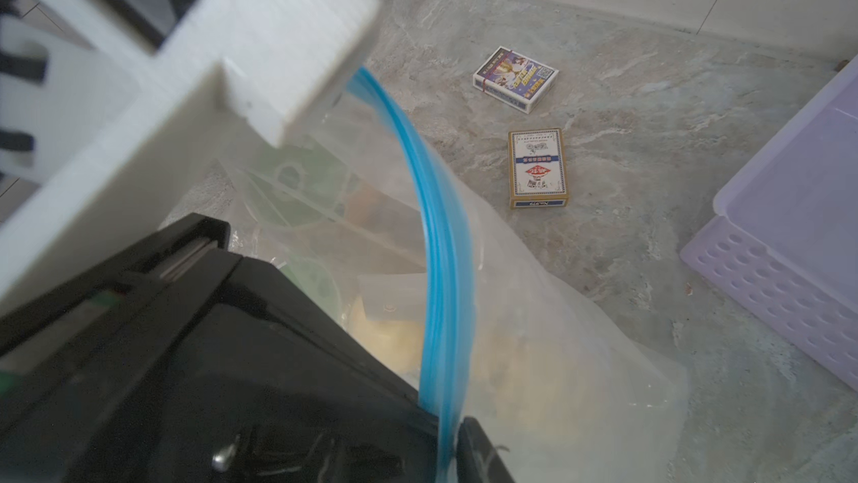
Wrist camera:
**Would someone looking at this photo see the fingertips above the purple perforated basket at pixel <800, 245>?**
No.

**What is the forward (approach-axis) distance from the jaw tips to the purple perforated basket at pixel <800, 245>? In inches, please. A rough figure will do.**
Approx. 9 inches.

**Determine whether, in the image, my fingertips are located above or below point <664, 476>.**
Above.

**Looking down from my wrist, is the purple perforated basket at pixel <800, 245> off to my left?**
No.

